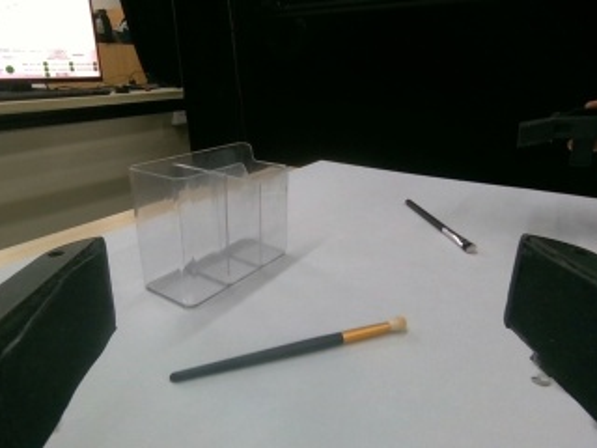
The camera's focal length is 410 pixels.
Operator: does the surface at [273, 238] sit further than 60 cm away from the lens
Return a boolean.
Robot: False
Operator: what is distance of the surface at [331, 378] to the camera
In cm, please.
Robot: 23.9 cm
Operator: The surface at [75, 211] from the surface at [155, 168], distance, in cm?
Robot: 145.6 cm
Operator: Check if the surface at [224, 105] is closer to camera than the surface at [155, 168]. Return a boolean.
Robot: False
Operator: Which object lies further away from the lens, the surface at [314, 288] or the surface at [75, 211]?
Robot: The surface at [75, 211]
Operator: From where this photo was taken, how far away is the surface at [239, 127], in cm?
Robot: 161.7 cm
